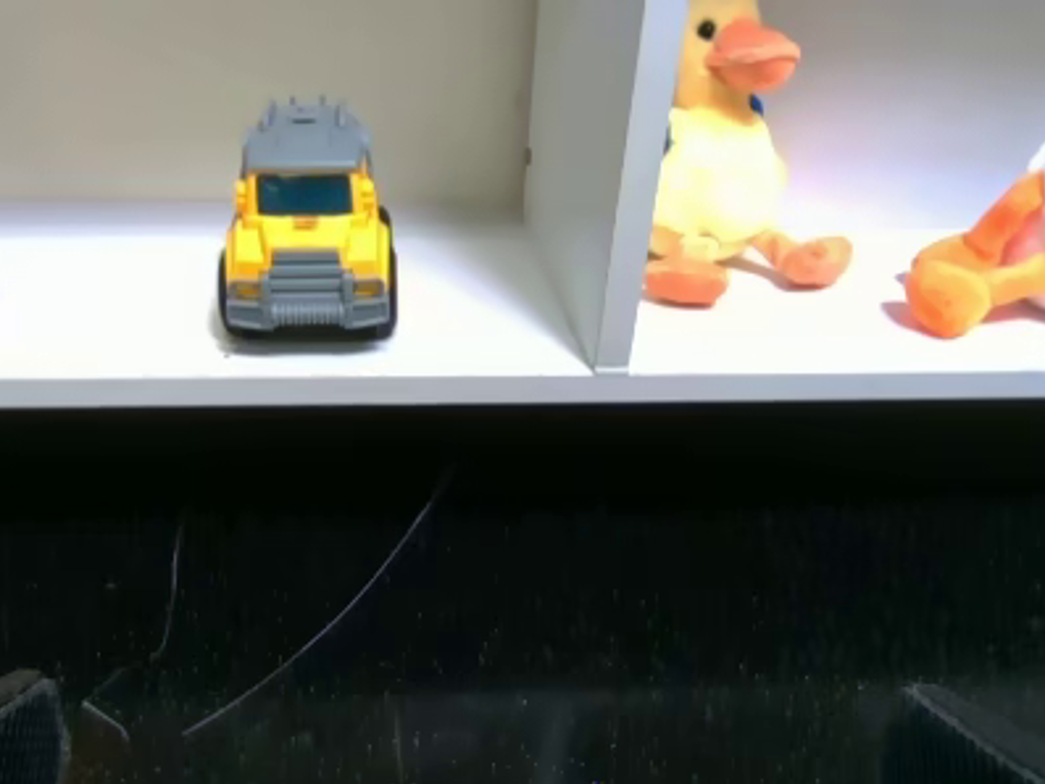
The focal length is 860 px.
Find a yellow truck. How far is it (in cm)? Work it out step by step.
Position in the image: (311, 251)
Edges: (235, 219), (388, 219)
Size in the image = 388 − 235 = 153 px
True size ≈ 5.1 cm
Distance from the camera = focal length × true size / size in the image = 860 × 5.1 / 153 = 28.7 cm
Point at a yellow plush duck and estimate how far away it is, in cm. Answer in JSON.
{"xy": [719, 169], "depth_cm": 33.6}
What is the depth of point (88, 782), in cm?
26.8
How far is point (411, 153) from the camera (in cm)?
43.5
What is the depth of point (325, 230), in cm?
28.1
